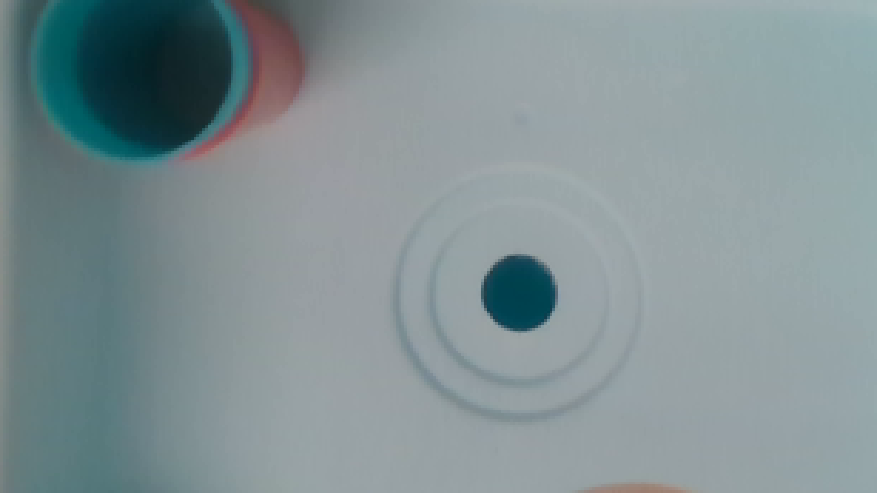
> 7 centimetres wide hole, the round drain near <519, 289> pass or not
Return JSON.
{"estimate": true}
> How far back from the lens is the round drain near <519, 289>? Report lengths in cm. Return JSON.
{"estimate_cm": 41.2}
